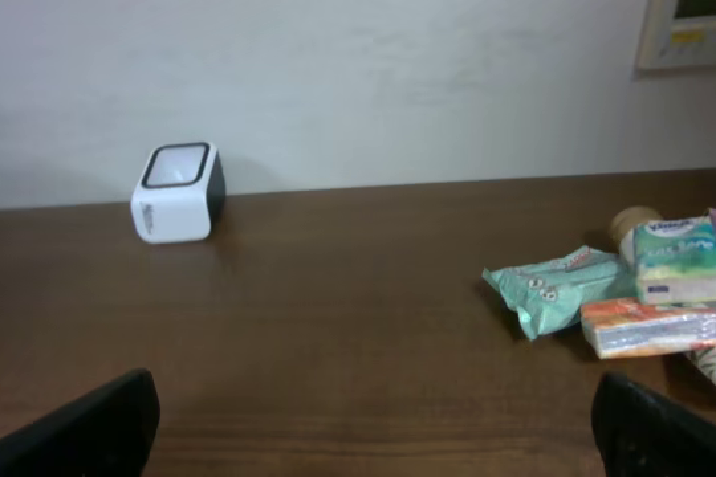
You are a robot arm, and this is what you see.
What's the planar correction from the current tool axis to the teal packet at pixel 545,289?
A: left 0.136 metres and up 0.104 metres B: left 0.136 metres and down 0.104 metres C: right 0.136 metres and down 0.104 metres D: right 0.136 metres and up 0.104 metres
C: right 0.136 metres and down 0.104 metres

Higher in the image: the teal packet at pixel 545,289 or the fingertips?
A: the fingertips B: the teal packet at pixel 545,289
B: the teal packet at pixel 545,289

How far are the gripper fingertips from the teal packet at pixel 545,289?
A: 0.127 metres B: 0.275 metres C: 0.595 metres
B: 0.275 metres

